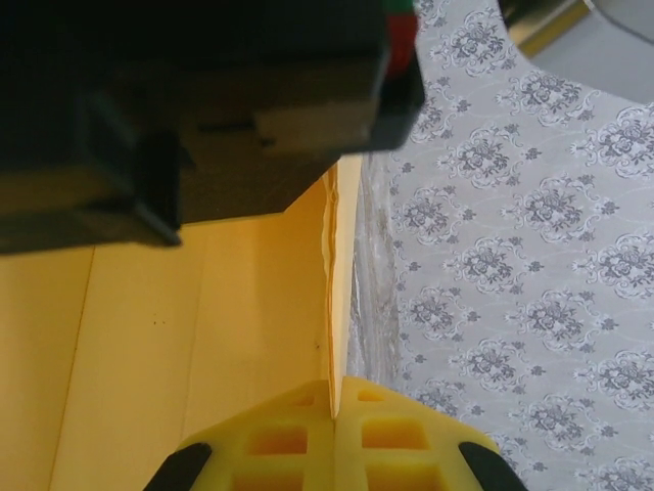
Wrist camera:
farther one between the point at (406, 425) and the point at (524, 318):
point at (524, 318)
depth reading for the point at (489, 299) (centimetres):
44.3
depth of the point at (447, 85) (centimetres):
42.5
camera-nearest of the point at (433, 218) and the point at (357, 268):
point at (357, 268)
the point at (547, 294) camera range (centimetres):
41.6
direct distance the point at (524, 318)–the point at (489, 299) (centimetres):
4.0
